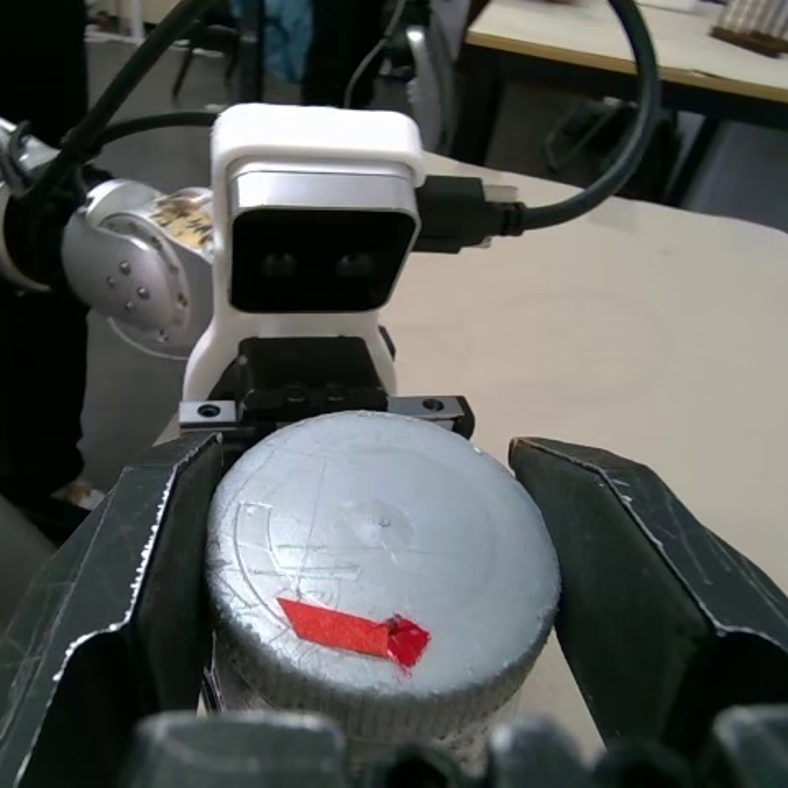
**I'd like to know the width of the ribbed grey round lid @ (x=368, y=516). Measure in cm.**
4.3 cm

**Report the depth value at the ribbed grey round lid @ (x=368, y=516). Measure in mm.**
84 mm

